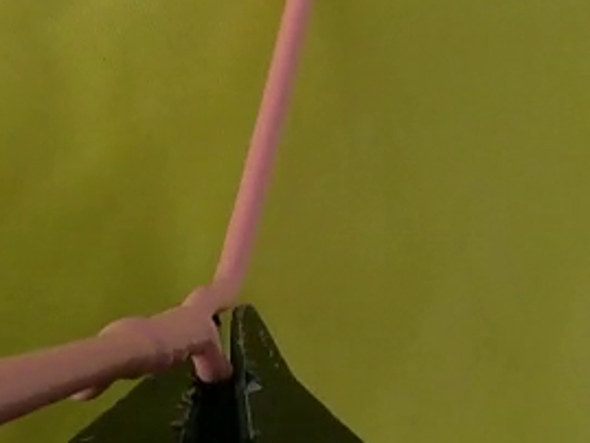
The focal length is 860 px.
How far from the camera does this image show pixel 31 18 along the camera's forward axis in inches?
6.10

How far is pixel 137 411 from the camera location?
98mm

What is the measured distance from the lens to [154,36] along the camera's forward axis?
0.537 feet

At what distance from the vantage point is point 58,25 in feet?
0.514

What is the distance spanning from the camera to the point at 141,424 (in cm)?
9.4

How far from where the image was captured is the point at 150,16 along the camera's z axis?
164 mm

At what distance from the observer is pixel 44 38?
0.155 metres

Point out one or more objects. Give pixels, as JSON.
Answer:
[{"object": "wire", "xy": [299, 1]}]

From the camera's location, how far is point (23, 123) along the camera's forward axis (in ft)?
0.493
